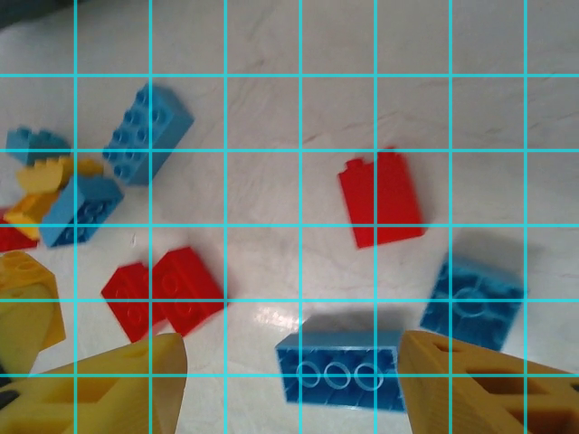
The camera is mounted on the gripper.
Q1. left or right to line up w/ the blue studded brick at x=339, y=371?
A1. right

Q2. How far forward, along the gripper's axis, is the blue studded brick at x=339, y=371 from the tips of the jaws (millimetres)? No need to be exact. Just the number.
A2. 58

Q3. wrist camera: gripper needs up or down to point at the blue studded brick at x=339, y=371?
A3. down

